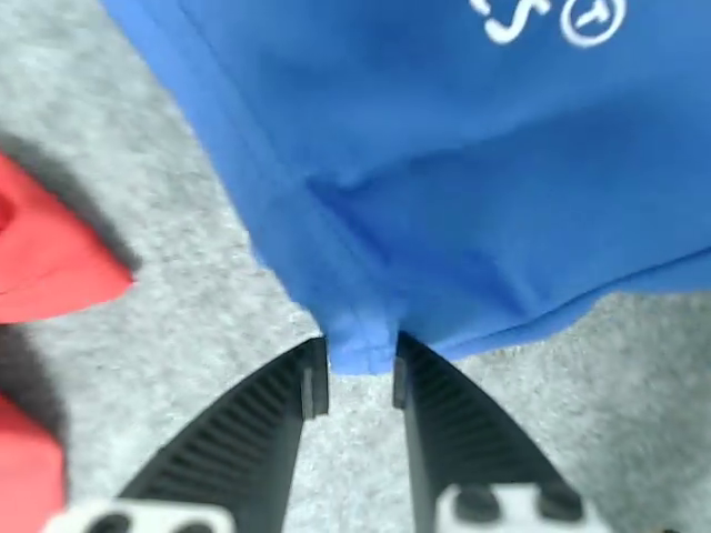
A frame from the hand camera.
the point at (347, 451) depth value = 20.4 cm
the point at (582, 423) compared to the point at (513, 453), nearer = the point at (513, 453)
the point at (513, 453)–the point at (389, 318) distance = 6.4 cm
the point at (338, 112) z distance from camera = 14.8 cm
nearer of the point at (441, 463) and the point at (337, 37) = the point at (441, 463)
